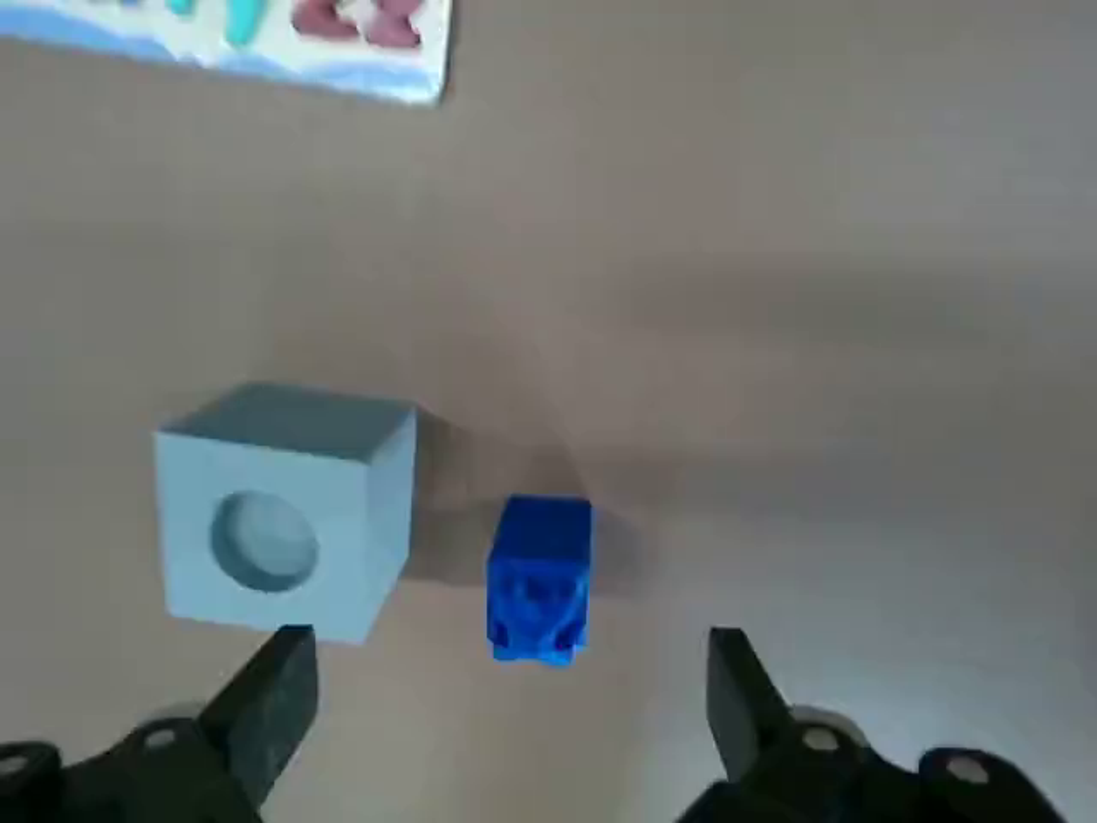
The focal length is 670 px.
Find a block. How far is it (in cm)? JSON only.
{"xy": [283, 480], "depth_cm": 27.6}
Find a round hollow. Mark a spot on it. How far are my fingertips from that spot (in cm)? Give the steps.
Where the fingertips would meet: pixel (516, 637), depth ≈ 15.6 cm
Round hollow: pixel (264, 540), depth ≈ 29.7 cm
Ahead = object depth - fingertip depth = 29.7 - 15.6 = 14.1 cm
Right of the fingertips ≈ -12.0 cm
Down from the fingertips ≈ 0.3 cm
Total distance = sqrt(ahead^2 + right^2 + down^2) = sqrt(14.1^2 + (-12.0)^2 + 0.3^2) = 18.5 cm
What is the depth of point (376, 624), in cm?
38.2
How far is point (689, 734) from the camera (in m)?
0.39
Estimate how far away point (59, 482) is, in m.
0.37
